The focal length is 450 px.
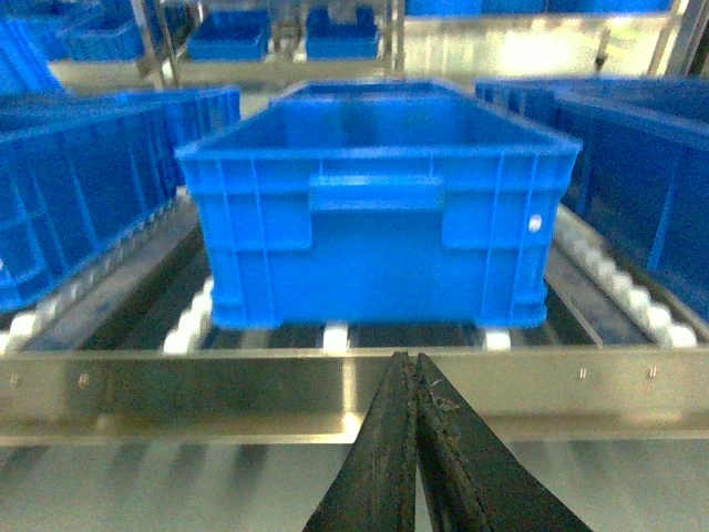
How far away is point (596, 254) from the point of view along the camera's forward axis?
1.865ft

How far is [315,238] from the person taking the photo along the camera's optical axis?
0.37m

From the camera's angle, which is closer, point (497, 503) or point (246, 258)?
point (497, 503)

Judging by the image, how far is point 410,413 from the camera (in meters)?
0.08

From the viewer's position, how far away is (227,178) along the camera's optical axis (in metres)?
0.34

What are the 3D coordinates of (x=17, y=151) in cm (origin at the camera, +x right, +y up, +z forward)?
(-33.9, 12.4, 43.3)

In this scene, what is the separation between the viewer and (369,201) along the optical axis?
0.34m

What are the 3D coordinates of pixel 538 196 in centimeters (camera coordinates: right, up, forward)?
(13.9, 6.3, 34.6)

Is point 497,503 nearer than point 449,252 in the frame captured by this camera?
Yes

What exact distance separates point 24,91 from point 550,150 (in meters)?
1.20

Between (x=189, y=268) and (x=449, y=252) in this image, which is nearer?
(x=449, y=252)

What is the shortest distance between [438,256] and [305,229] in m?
0.11

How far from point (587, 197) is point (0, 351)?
72.6 cm

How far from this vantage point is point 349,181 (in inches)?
13.02

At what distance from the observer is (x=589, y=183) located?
631mm

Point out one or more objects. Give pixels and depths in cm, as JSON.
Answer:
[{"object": "blue crate", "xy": [377, 210], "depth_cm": 33.5}]

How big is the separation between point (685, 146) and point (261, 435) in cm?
48.1

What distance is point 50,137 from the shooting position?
1.572ft
